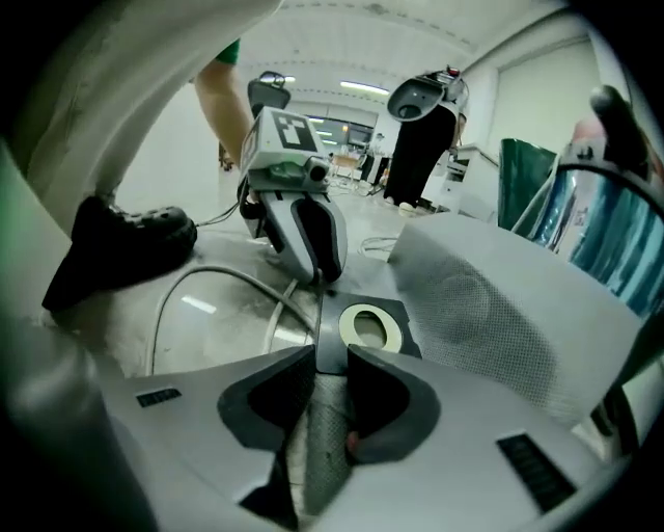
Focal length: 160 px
Query: Along the viewing direction, how far away is pixel column 306, row 128? Use centimetres. Reply in plain English.
Result: Pixel column 306, row 128 appears at a camera distance of 15.3 cm.
Query: Does pixel column 346, row 196 appear deeper in the image than pixel column 343, row 159? Yes or no?
Result: No
Query: Depth of pixel column 314, row 200 minus depth of pixel column 274, row 141? Use centimetres. Reply in plain English.
Result: The extra depth of pixel column 314, row 200 over pixel column 274, row 141 is 5.0 cm.
Query: Tell me which of pixel column 291, row 223 and pixel column 448, row 165 is more distant from the lens. Reply in plain English.
Result: Between pixel column 291, row 223 and pixel column 448, row 165, the object deeper in the scene is pixel column 448, row 165.
Query: Not the pixel distance, the real one: how far is pixel column 306, row 128 from pixel column 343, row 159? Use centimetres. Reply in plain English.
Result: A string stretched from pixel column 306, row 128 to pixel column 343, row 159 would measure 284.7 cm.
Query: How far is pixel column 448, row 165 away from pixel column 314, row 200? Use centimetres. Reply in plain English.
Result: Pixel column 314, row 200 lies at a distance from pixel column 448, row 165 of about 151.4 cm.
